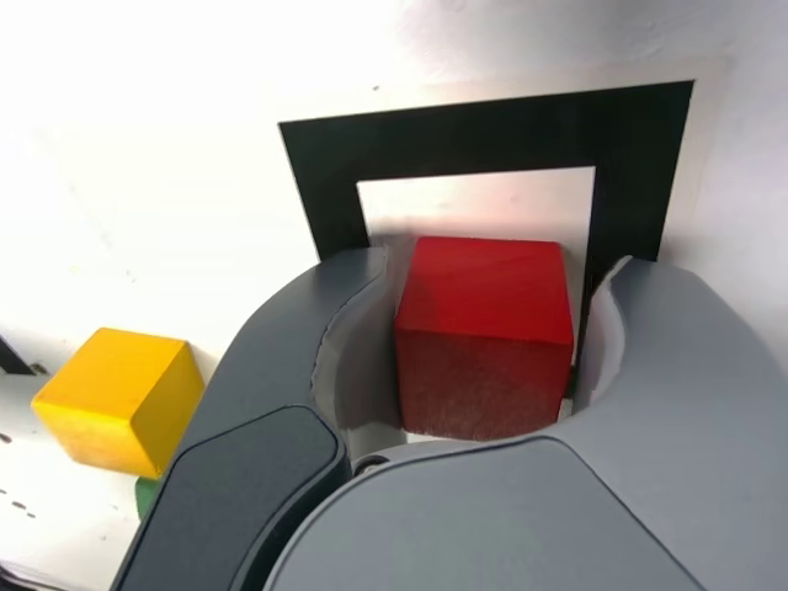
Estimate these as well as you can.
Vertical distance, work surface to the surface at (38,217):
0 mm.
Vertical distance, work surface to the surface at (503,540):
93 mm.
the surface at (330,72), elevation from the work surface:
0 mm.
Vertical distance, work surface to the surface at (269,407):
75 mm.
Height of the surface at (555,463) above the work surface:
82 mm.
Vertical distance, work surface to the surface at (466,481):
86 mm.
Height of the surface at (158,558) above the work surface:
99 mm.
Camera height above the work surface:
117 mm.
